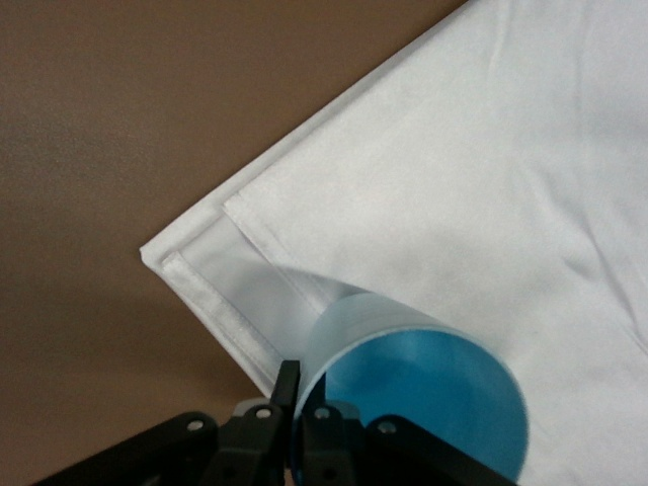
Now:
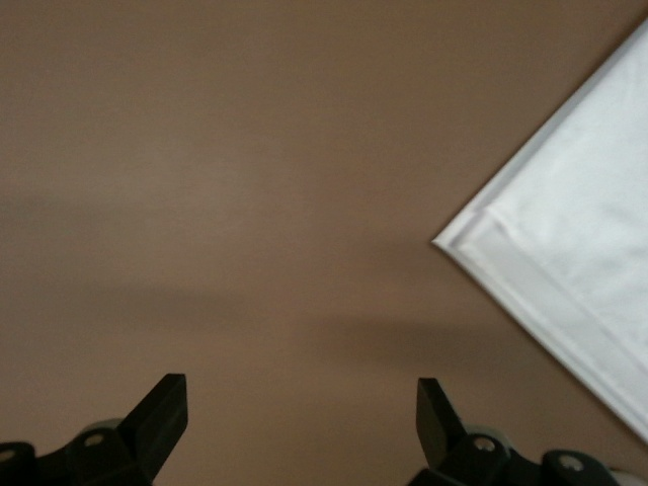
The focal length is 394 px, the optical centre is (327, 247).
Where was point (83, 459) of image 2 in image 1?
on the gripper
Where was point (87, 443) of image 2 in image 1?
on the gripper
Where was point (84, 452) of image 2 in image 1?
on the gripper
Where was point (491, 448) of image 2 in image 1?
on the gripper
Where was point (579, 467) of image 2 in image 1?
on the gripper
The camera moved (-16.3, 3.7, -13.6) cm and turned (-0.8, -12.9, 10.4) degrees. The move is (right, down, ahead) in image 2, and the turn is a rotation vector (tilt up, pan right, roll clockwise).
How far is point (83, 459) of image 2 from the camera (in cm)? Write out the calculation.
Match in image 1: it moves with the camera, so can't triangulate
Depth by eye ≈ 9.6 cm
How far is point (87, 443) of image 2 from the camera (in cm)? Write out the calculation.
Match in image 1: it moves with the camera, so can't triangulate
Depth by eye ≈ 10.2 cm
